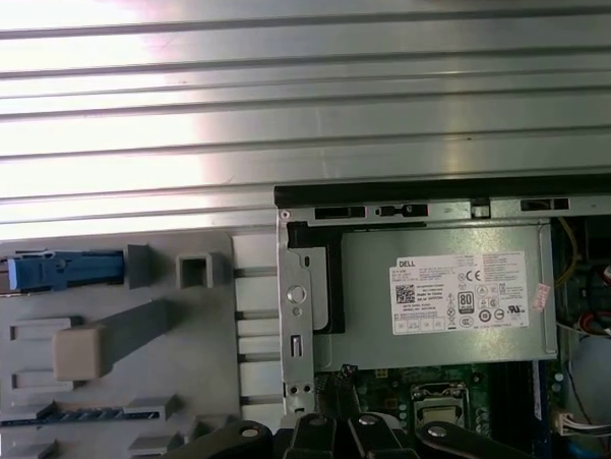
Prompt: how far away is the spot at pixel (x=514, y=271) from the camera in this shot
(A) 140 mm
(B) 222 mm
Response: (B)

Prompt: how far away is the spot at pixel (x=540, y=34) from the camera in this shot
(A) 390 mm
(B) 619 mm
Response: (A)

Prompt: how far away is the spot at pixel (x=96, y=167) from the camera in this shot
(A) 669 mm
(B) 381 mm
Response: (B)

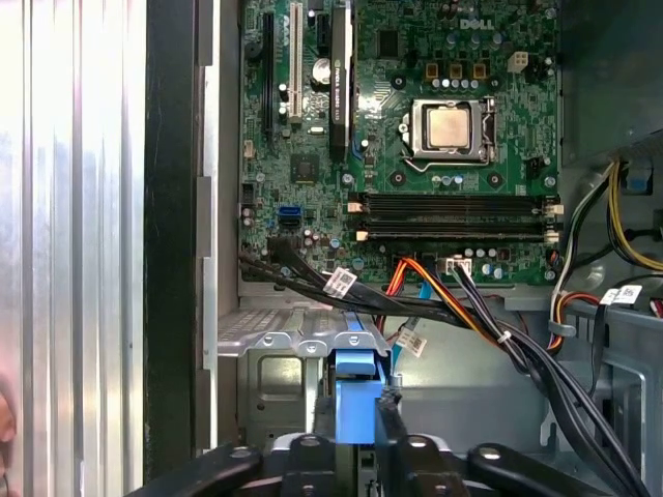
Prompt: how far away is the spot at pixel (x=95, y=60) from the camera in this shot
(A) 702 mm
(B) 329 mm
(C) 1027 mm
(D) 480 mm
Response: (B)

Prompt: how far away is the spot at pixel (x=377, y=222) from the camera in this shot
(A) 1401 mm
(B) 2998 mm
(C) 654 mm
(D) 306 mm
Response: (D)

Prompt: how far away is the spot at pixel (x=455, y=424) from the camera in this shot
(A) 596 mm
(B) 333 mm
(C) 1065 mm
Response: (B)

